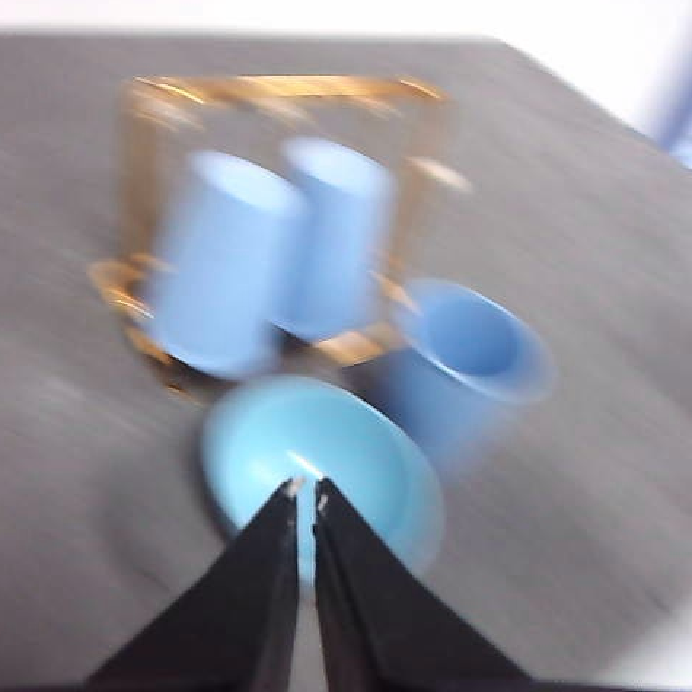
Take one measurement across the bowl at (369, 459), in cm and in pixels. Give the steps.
Physical size ≈ 16.9 cm
Edges: (210, 412), (433, 555)
Size in pixels = √((433 - 210)² + (555 - 412)²) = 265 px
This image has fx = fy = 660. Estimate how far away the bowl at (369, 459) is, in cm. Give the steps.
Depth = focal length × physical size / size in pixels = 660 × 16.9 / 265 = 42.1 cm
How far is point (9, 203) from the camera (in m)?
0.547
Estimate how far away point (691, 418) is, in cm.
55.1
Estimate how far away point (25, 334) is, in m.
0.454
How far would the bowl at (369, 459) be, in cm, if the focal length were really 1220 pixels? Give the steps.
Depth = focal length × physical size / size in pixels = 1220 × 16.9 / 265 = 77.8 cm
